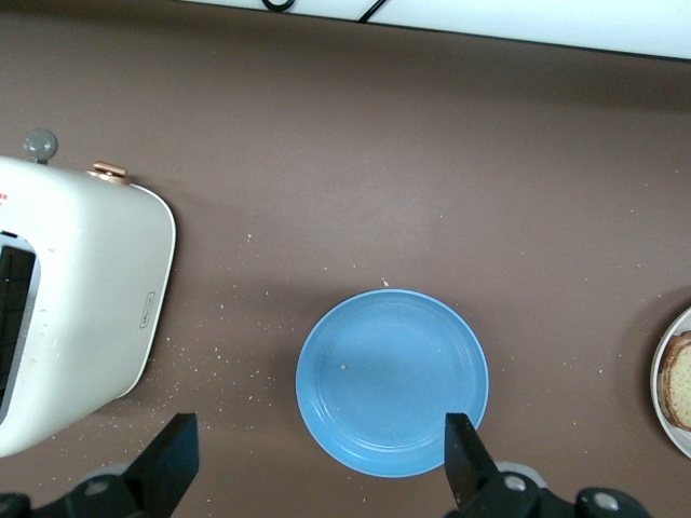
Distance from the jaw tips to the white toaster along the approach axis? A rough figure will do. 15 cm
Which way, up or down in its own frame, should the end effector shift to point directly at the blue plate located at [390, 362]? down
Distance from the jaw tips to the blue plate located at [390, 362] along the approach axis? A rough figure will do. 28 cm
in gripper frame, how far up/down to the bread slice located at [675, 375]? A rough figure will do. 7 cm down
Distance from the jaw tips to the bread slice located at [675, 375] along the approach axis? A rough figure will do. 26 cm
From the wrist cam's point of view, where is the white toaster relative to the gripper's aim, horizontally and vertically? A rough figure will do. 18 cm left / 7 cm up
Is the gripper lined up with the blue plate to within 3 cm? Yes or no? no
